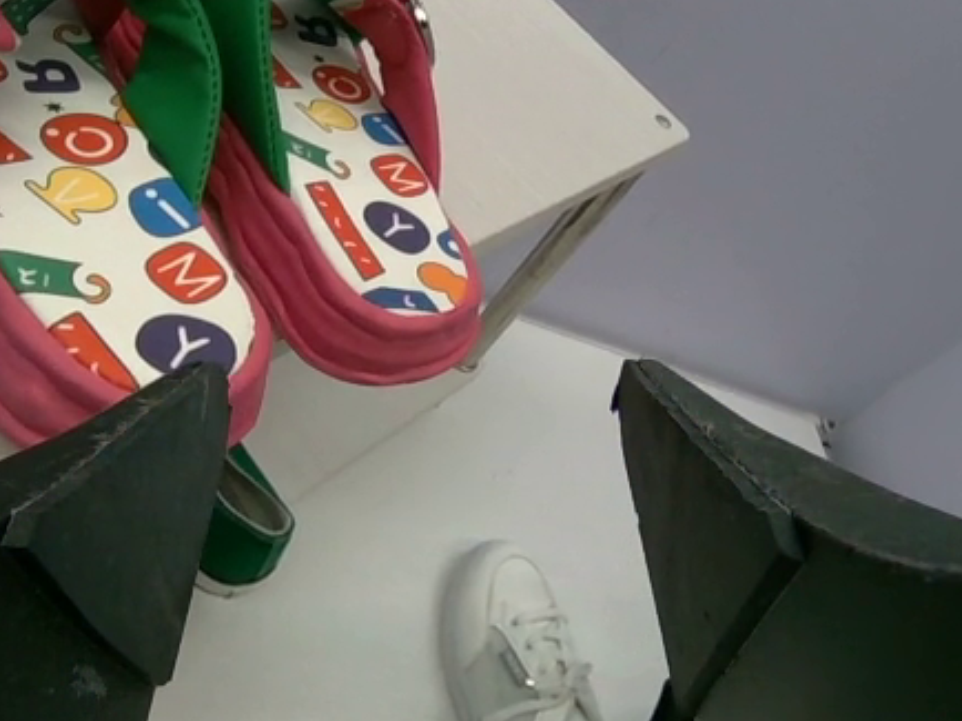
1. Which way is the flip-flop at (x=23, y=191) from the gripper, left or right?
left
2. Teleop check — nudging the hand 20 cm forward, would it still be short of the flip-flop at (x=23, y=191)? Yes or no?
no
